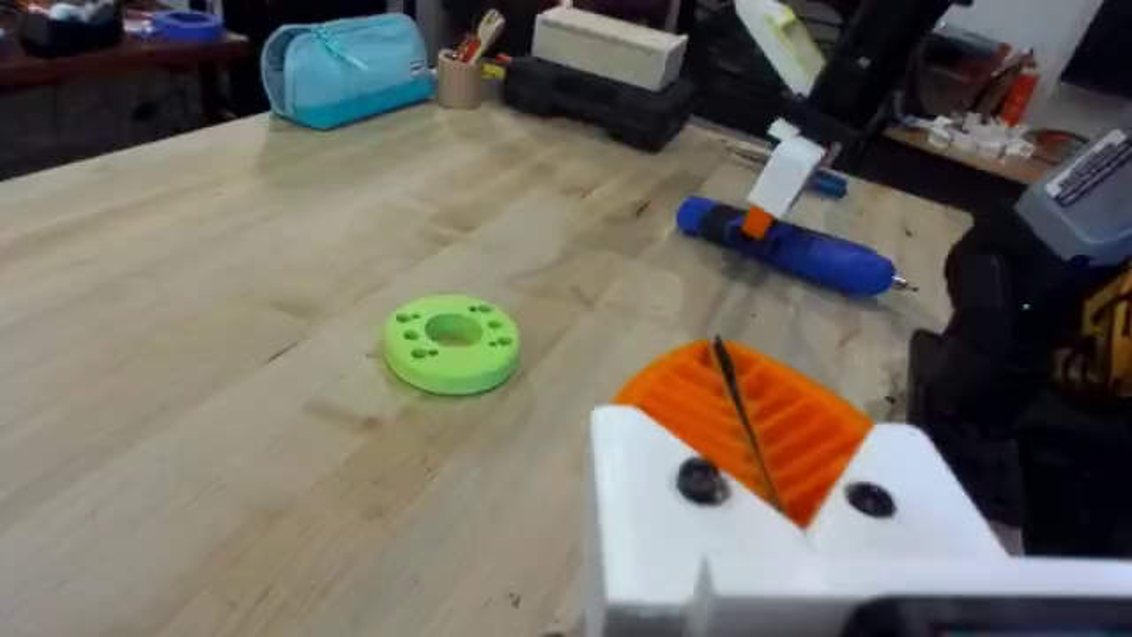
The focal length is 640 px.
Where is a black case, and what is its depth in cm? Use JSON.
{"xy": [642, 115], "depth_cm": 78.0}
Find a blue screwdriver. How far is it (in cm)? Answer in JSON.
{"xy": [810, 255], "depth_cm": 58.4}
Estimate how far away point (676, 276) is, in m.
0.563
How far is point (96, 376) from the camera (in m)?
0.362
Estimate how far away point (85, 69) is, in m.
1.210
